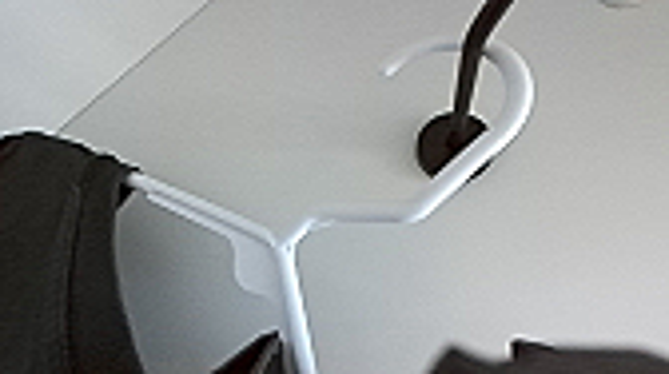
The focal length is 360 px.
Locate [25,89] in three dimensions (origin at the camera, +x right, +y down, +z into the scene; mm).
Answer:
(-239, -85, 279)

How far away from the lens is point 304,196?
24.6 cm

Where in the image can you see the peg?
(467,85)

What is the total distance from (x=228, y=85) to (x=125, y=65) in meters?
0.108

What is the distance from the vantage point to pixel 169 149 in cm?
27.9

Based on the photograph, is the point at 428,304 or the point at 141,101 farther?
the point at 141,101

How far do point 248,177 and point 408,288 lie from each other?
0.135 m

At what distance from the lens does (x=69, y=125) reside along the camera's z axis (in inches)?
11.97

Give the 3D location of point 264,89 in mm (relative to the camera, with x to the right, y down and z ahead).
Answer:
(-50, -83, 277)

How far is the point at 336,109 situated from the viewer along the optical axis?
10.26 inches

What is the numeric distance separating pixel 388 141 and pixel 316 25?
116 mm

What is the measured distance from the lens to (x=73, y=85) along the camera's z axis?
0.299 metres

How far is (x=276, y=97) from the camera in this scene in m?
0.273

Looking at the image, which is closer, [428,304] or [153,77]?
[428,304]

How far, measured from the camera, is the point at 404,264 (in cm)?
23.5

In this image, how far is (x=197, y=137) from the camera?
277 millimetres

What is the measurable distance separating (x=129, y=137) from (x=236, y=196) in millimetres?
113
